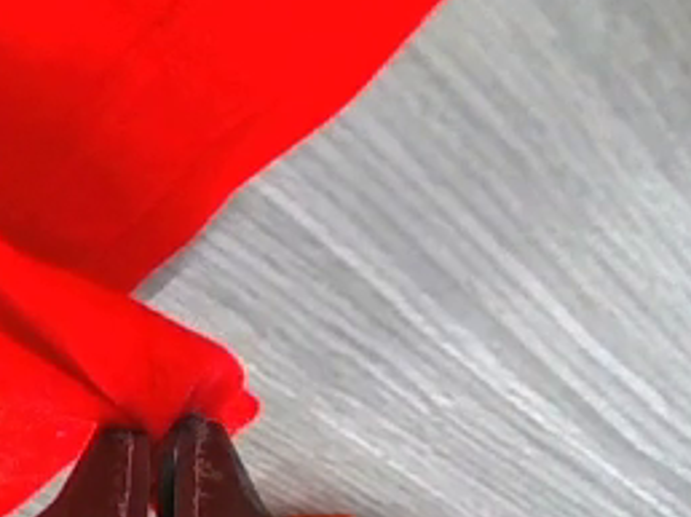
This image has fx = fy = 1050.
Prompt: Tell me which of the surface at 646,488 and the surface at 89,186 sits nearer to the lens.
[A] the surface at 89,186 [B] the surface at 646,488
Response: [A] the surface at 89,186

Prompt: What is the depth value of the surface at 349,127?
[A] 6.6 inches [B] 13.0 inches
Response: [A] 6.6 inches

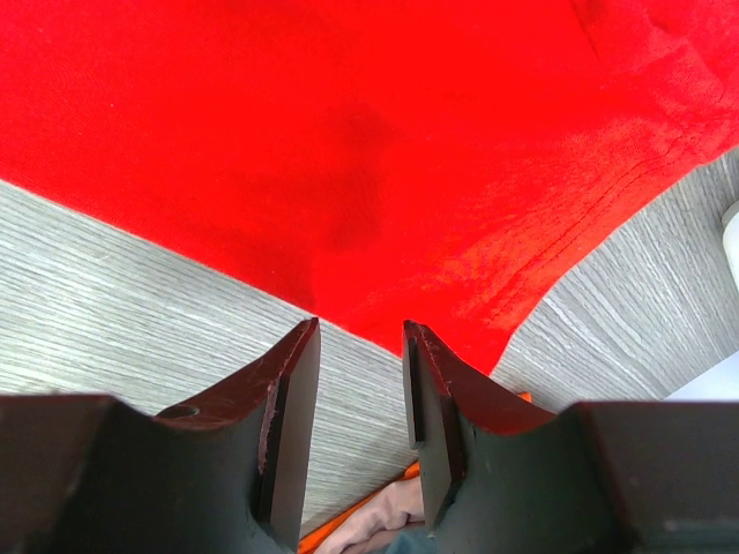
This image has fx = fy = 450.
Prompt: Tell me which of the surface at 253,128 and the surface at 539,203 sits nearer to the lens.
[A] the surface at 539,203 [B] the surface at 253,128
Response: [B] the surface at 253,128

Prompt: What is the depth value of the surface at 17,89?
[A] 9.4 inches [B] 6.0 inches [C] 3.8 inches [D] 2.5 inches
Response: [C] 3.8 inches

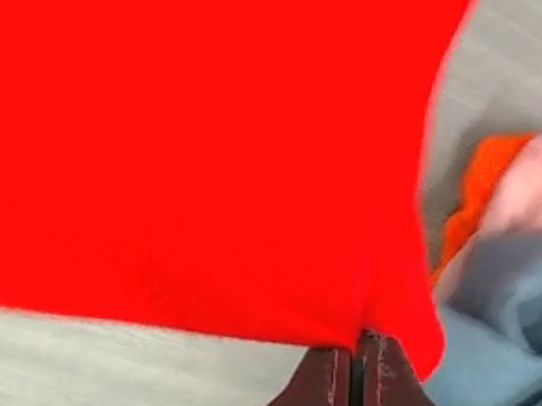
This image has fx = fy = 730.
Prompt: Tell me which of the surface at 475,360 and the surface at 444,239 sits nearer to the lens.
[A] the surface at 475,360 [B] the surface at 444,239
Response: [A] the surface at 475,360

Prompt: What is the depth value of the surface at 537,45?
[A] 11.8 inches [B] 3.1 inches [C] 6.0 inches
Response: [A] 11.8 inches

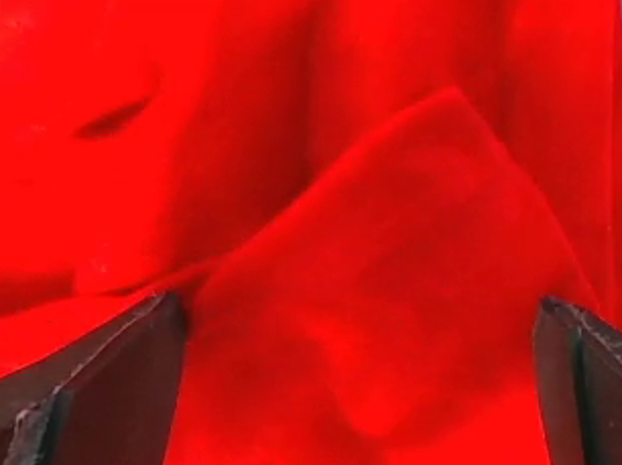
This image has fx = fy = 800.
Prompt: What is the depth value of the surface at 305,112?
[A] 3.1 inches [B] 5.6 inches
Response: [B] 5.6 inches

